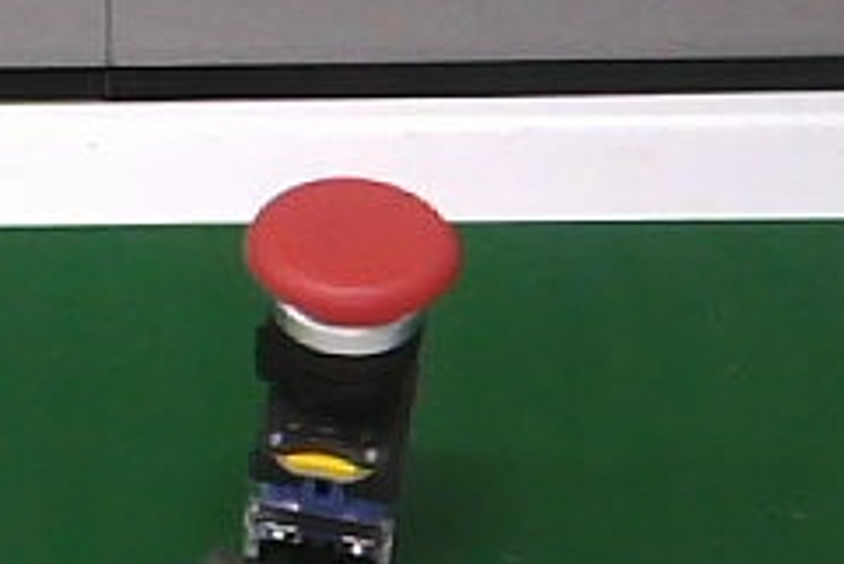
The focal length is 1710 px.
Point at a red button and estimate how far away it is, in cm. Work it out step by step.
Pixel: (351, 253)
Opposite edges: (246, 252), (460, 252)
Size in pixels = 460 - 246 = 214 px
True size ≈ 4.0 cm
Depth = focal length · true size / size in pixels = 1710 · 4.0 / 214 = 32.0 cm
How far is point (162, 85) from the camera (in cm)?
60.5
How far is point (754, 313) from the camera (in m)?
0.409
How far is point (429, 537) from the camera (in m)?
0.353
